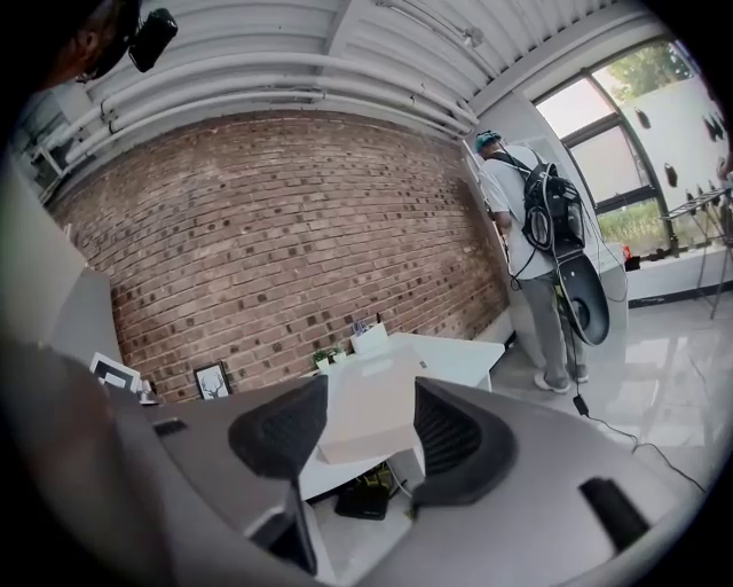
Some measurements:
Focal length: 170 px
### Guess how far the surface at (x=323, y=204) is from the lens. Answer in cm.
91.9 centimeters.

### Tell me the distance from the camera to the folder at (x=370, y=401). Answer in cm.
32.0 centimeters.

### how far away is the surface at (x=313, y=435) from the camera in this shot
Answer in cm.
7.7 centimeters.

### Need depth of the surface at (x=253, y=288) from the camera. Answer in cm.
71.9 centimeters.

